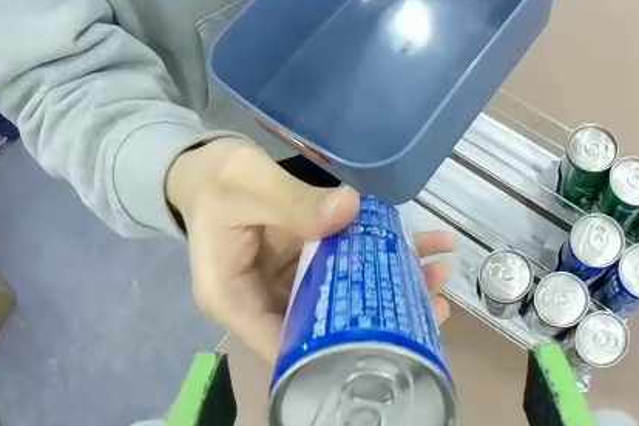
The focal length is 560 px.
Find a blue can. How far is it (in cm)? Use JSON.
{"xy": [360, 344], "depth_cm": 12.1}
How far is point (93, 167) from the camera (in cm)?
33.2
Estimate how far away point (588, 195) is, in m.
0.570
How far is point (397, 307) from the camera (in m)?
0.140
